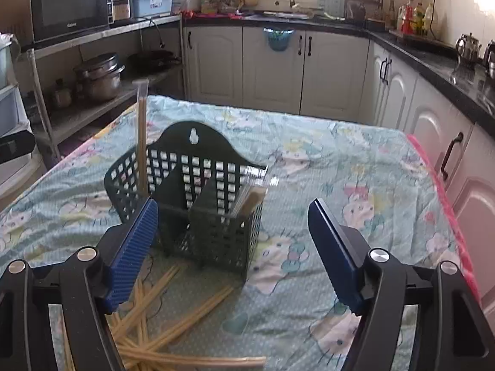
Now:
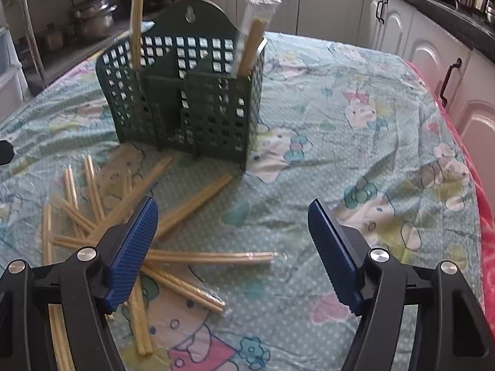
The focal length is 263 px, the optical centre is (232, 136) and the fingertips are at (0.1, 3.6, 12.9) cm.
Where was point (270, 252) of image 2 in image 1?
[263, 356]
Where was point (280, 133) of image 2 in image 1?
[279, 242]
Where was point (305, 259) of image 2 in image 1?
[293, 361]
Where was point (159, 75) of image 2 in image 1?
[166, 202]
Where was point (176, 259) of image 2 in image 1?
[183, 362]
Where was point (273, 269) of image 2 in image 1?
[265, 369]
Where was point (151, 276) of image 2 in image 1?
out of view
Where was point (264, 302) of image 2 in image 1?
out of view
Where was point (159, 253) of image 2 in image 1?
[170, 357]
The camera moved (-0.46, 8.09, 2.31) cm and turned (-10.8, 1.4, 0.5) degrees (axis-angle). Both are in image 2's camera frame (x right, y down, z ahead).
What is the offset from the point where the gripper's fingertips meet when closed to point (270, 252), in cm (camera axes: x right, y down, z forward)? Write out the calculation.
In image 1: (263, 356)
Lens distortion: too large to triangulate
Depth by eye ~ 21.0 cm
Right of the camera ~ 3.2 cm
Down from the camera ~ 10.0 cm
From the fingertips = (right, down, depth) - fingertips = (3.2, 10.0, 21.0) - (0.1, 3.6, 12.9) = (3.1, 6.4, 8.1) cm
Between the fingers? no
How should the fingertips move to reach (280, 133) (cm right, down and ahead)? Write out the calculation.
In image 1: (279, 242)
Lens distortion: too large to triangulate
Depth by eye ~ 33.0 cm
Right of the camera = (x - centre x) * depth / focal length = (280 - 232) * 33.0 / 263 = 6.0 cm
Down from the camera = (y - centre y) * depth / focal length = (133 - 136) * 33.0 / 263 = -0.4 cm
From the fingertips = (right, down, depth) - fingertips = (6.0, -0.4, 33.0) - (0.1, 3.6, 12.9) = (5.9, -4.0, 20.1) cm
Between the fingers? no
